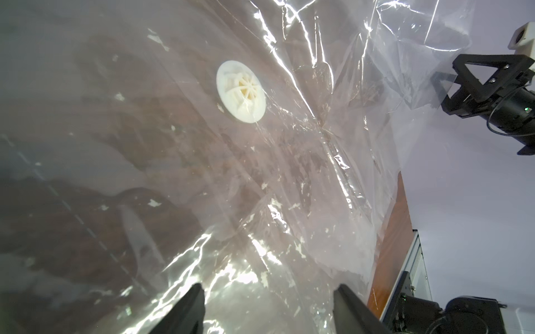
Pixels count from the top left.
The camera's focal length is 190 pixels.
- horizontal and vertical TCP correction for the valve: 0.023m to the left; 0.072m up
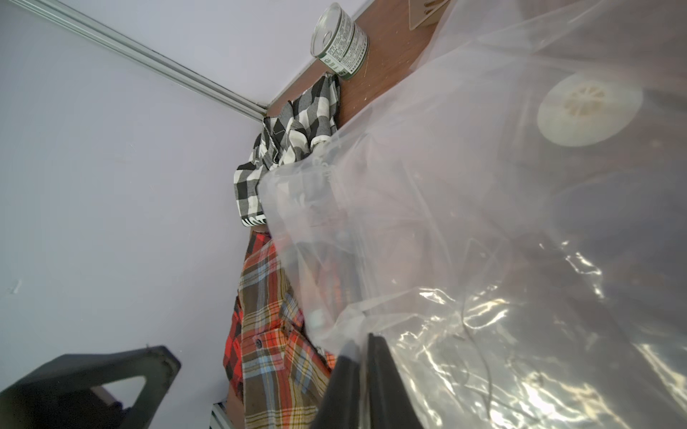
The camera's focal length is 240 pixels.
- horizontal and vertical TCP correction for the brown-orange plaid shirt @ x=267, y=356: 0.143m to the left; 0.298m down
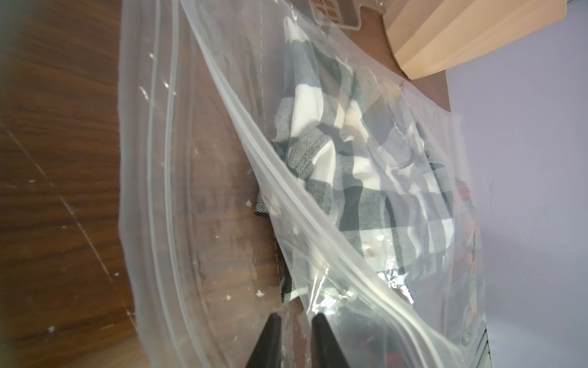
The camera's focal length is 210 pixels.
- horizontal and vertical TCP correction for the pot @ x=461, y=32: 0.223m to the right; 0.140m up
